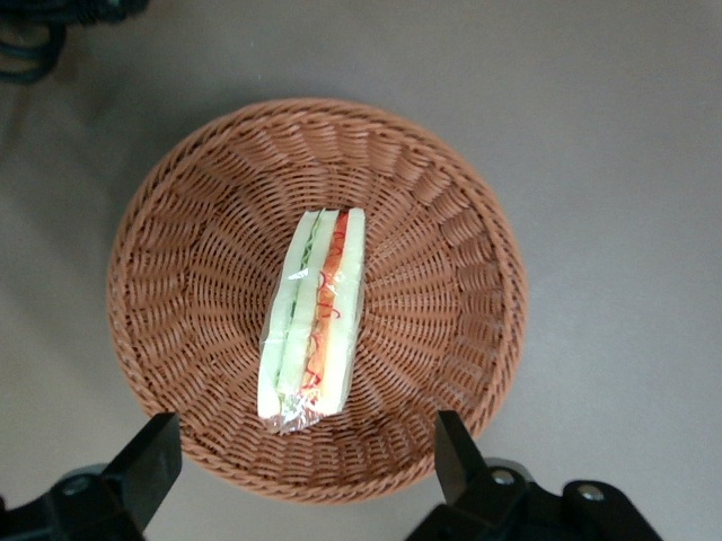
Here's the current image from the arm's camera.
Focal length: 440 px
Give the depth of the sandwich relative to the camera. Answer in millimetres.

That's 273mm.

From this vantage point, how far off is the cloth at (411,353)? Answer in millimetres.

I can't tell, because I don't see any cloth.

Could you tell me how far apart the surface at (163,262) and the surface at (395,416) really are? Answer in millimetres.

It's about 218mm.

